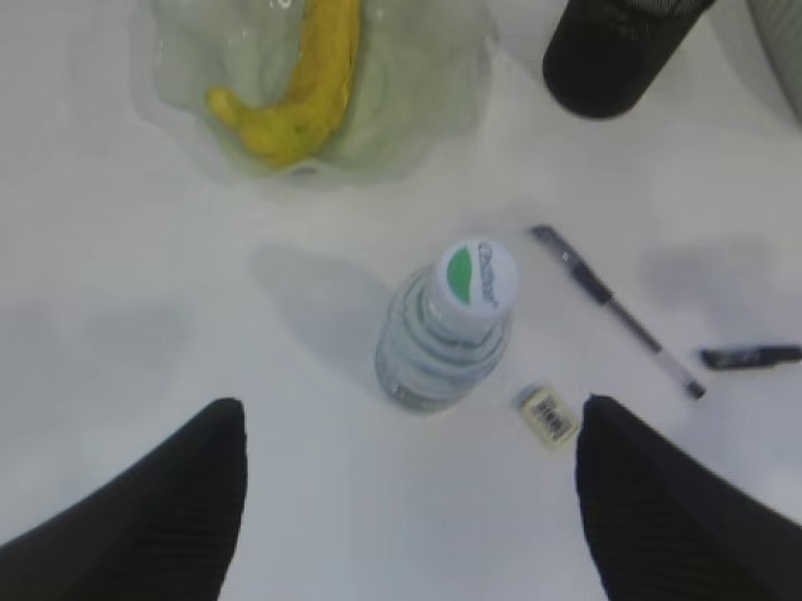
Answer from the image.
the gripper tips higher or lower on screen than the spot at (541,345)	lower
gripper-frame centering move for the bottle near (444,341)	right 14 millimeters, down 40 millimeters
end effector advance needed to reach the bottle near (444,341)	124 millimeters
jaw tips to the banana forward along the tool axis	262 millimeters
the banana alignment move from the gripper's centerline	left 71 millimeters, up 25 millimeters
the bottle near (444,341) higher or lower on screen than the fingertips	higher
